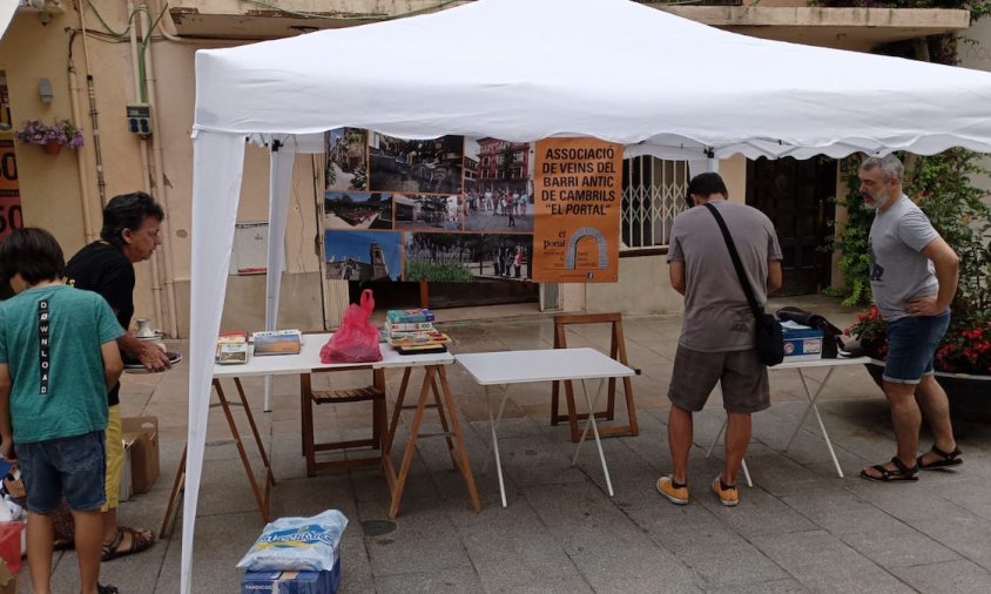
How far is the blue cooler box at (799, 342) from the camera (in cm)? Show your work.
Edges: (783, 340), (823, 340)
Actual span ≈ 21.7 cm
Span in pixels = 823 - 783 = 40 px
Focal length ≈ 770 px
Depth = focal length × actual span / span in pixels = 770 × 21.7 / 40 = 417.7 cm
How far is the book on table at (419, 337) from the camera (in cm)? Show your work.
Edges: (387, 340), (450, 337)
Actual span ≈ 31.9 cm
Span in pixels = √((450 - 387)² + (340 - 337)²) = 63 px
Depth = focal length × actual span / span in pixels = 770 × 31.9 / 63 = 389.9 cm
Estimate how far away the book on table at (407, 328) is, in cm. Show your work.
Edges: (385, 328), (435, 328)
Actual span ≈ 26.5 cm
Span in pixels = 435 - 385 = 50 px
Depth = focal length × actual span / span in pixels = 770 × 26.5 / 50 = 408.1 cm
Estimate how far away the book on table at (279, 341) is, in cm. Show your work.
Edges: (251, 343), (301, 341)
Actual span ≈ 25.4 cm
Span in pixels = √((301 - 251)² + (343 - 341)²) = 50 px
Depth = focal length × actual span / span in pixels = 770 × 25.4 / 50 = 391.2 cm
